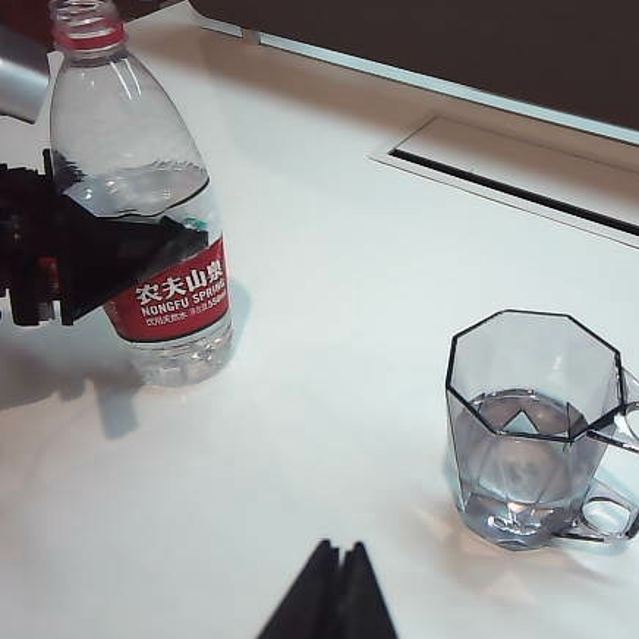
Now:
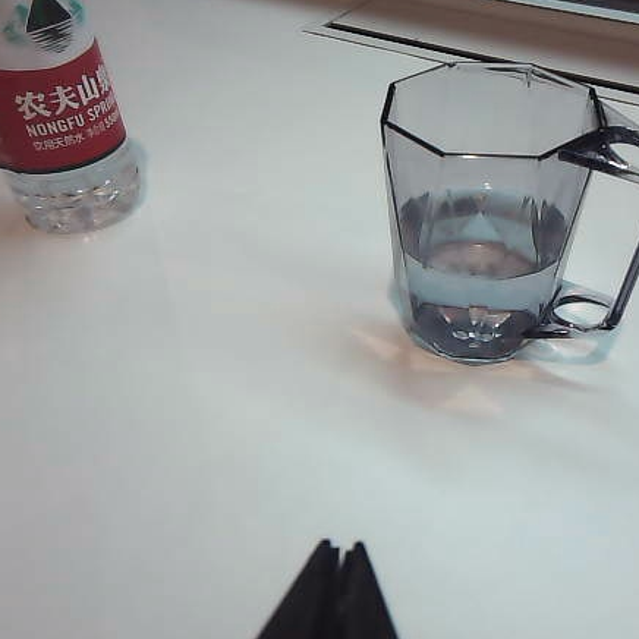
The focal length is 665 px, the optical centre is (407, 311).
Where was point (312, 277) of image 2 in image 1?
[379, 448]
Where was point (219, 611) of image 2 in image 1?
out of view
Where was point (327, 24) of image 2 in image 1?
[392, 151]
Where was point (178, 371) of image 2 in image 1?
[272, 543]
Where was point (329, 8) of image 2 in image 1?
[393, 129]
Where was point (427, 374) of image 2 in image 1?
[474, 558]
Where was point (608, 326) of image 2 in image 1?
[629, 534]
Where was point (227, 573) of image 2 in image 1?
out of view
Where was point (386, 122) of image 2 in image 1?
[449, 388]
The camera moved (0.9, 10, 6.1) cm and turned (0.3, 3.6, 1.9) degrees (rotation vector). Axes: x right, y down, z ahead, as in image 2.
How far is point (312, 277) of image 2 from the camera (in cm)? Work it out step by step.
Same point in image 1: (379, 448)
Lens distortion: small
Corrected for the turn = (379, 448) rotated by (-0.3, -3.6, -1.9) degrees = (342, 454)
Shift in y = 454 - 277 = 177 px
Pixels from centre = 454 - 311 = 143 px
Depth = (focal length * move down - pixels from centre * move ahead) / shift = (665 * 10 - 143 * 6.1) / 177 = (6650 - 872.3) / 177 = 5777.7 / 177 = 32.6 cm
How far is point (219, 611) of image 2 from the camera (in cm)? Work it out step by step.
Same point in image 1: out of view, so can't triangulate
Estimated depth ~ 20.7 cm
